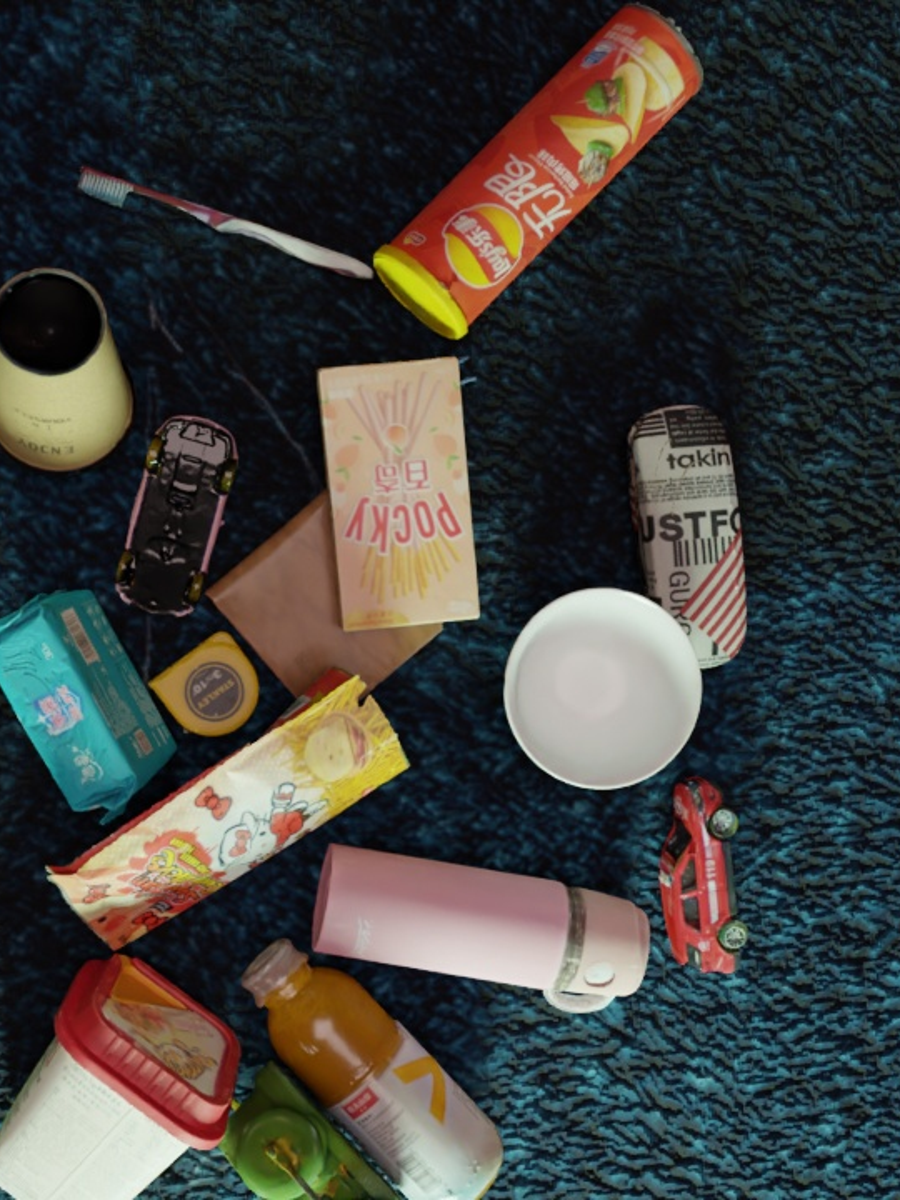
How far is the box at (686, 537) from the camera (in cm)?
93.9
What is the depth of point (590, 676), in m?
0.89
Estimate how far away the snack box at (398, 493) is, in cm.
91.2
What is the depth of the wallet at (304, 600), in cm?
93.6
